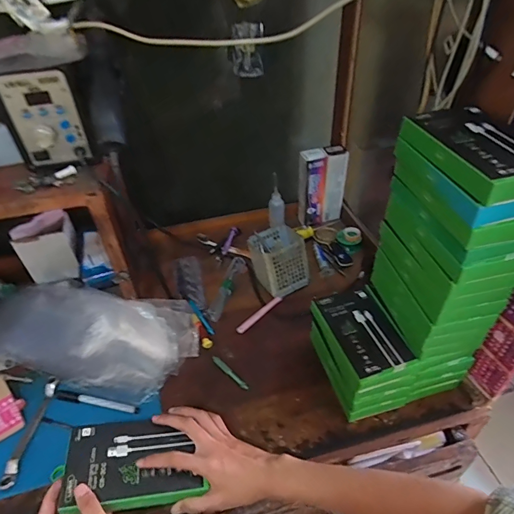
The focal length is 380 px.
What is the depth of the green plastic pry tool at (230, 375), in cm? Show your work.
Edge pixels: (212, 356), (247, 390)
Actual size parallel to the image plane ≈ 7.9 cm
Apparent size = √((247 − 212)² + (390 − 356)²) = 49 px
Depth = focal length × actual size / apparent size = 380 × 7.9 / 49 = 61.3 cm
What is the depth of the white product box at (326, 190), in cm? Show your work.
Edge pixels: (324, 147), (322, 224)
Actual size parallel to the image plane ≈ 17.5 cm
Apparent size = √((324 − 322)² + (224 − 147)²) = 77 px
Depth = focal length × actual size / apparent size = 380 × 17.5 / 77 = 86.4 cm
